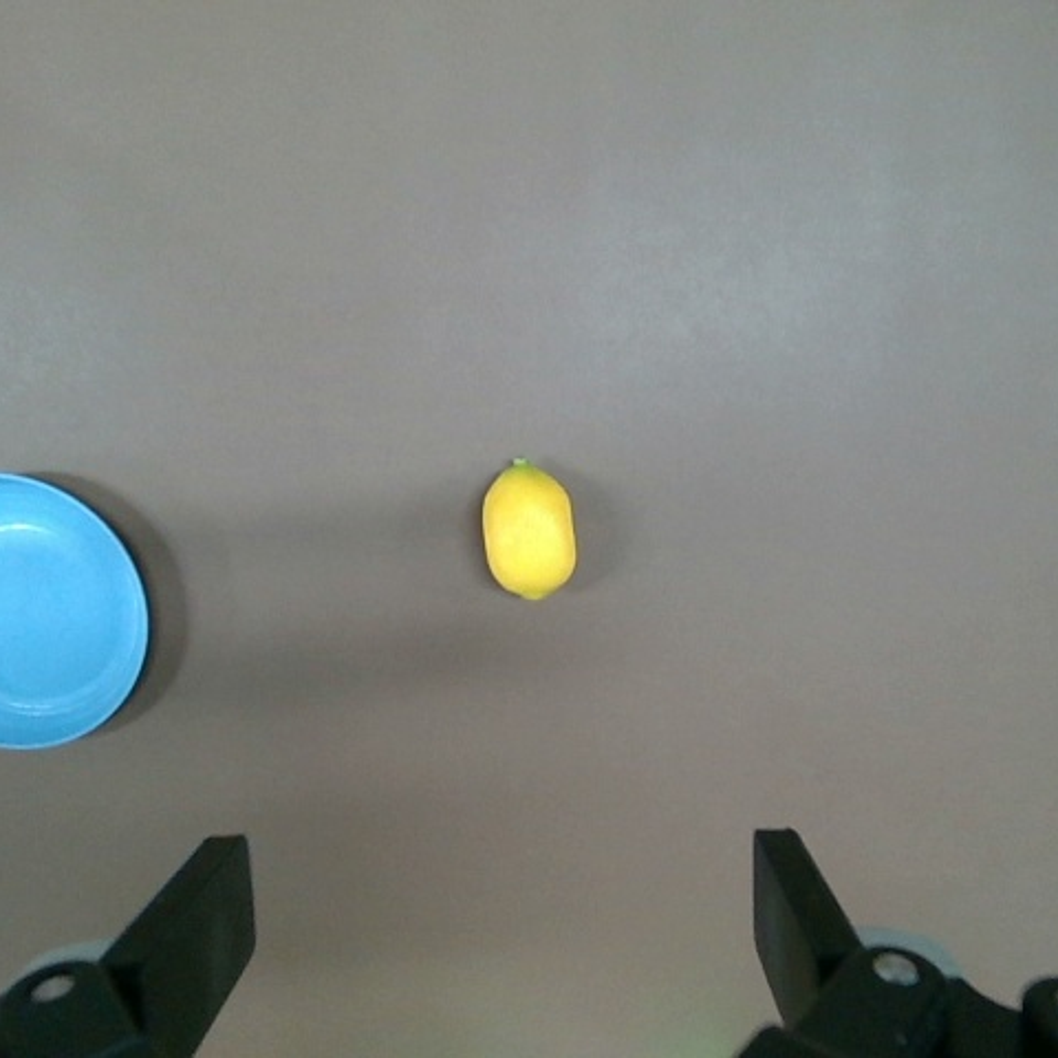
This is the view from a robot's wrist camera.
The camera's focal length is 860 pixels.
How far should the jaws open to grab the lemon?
6 cm.

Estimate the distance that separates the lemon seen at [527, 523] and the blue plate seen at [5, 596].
38 cm.

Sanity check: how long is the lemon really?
9 cm.

